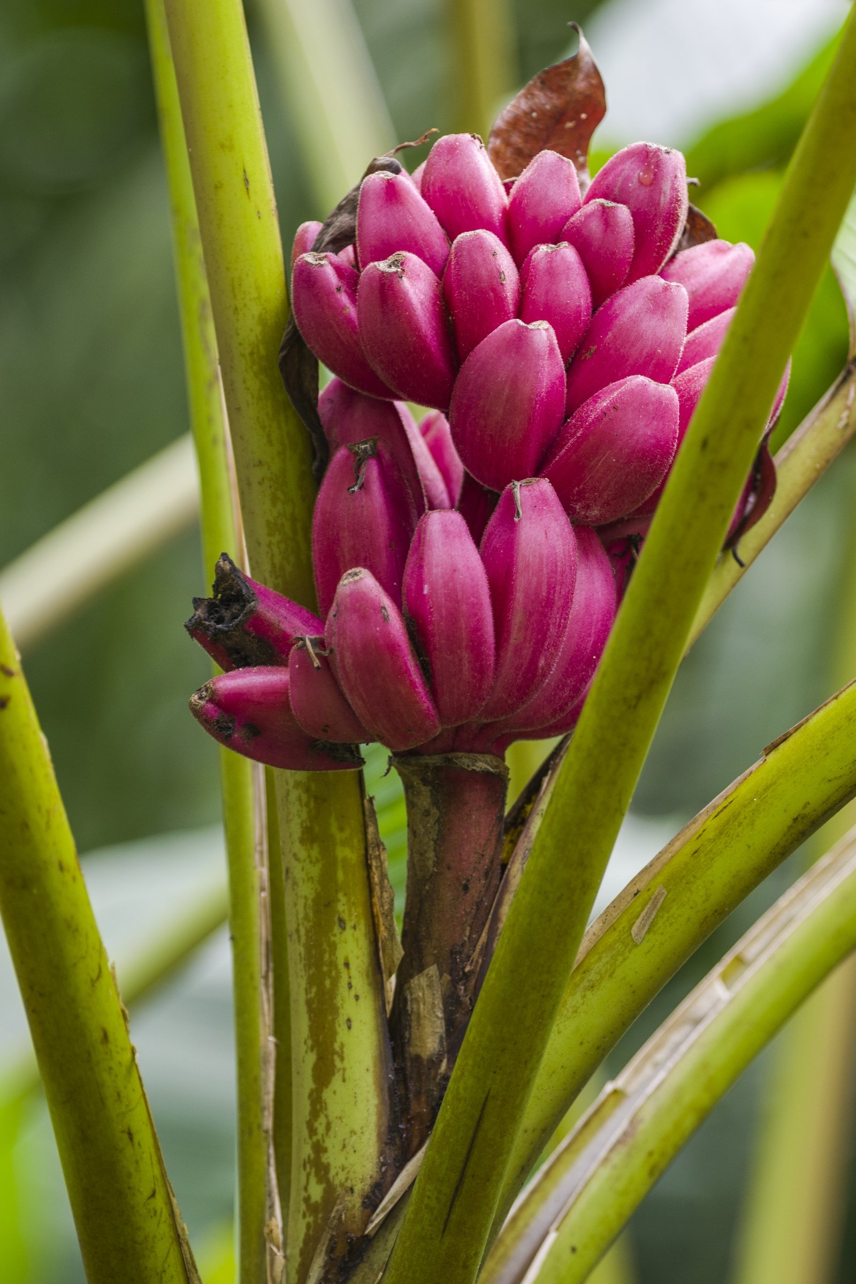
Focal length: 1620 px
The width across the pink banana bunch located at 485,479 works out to 13.7cm.
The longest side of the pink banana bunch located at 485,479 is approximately 19.6cm.
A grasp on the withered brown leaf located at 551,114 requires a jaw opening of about 2.9cm.
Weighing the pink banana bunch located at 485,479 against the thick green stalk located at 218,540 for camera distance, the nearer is the pink banana bunch.
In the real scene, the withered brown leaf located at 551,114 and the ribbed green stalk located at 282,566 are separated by 17.2cm, point to point.
